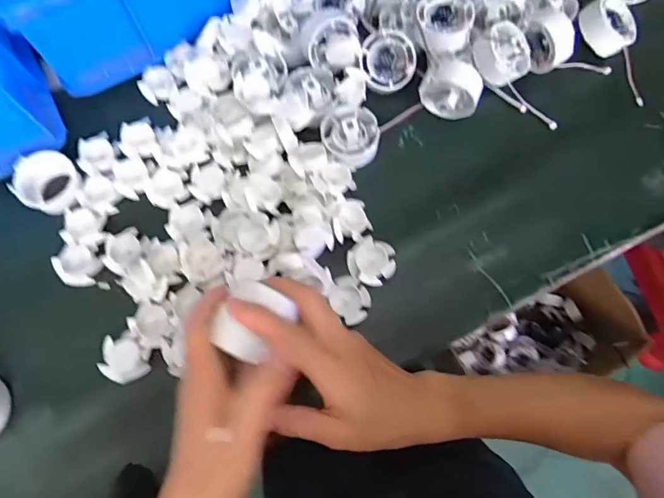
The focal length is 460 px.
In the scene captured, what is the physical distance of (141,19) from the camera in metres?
0.429

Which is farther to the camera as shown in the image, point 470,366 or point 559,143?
point 470,366

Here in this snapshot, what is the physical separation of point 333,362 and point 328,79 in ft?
0.946

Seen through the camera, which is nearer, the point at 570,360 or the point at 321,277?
the point at 321,277

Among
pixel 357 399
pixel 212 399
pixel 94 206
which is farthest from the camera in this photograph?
pixel 94 206

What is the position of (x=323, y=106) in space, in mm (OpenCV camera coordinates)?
(-8, -139, 450)

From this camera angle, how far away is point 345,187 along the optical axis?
16.81 inches

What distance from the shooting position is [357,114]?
0.443 meters

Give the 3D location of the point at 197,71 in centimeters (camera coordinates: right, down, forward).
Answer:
(-13.1, -17.4, 45.4)

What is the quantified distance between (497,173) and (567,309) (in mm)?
658

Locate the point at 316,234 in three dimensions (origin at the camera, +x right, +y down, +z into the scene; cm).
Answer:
(-1.3, -1.2, 40.7)

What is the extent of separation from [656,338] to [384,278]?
1.061m

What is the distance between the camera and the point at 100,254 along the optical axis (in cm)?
42.0

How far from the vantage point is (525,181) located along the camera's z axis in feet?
1.606

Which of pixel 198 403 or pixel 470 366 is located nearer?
pixel 198 403

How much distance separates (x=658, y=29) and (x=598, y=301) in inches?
21.90

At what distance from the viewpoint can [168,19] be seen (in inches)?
17.63

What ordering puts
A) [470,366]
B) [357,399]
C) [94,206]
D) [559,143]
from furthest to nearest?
[470,366] > [559,143] > [94,206] > [357,399]

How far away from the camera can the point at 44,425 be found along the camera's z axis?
14.87 inches

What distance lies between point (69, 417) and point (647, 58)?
765 mm

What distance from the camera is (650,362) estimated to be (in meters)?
1.109

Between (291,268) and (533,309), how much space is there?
2.570ft

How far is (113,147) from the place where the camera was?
1.481 ft
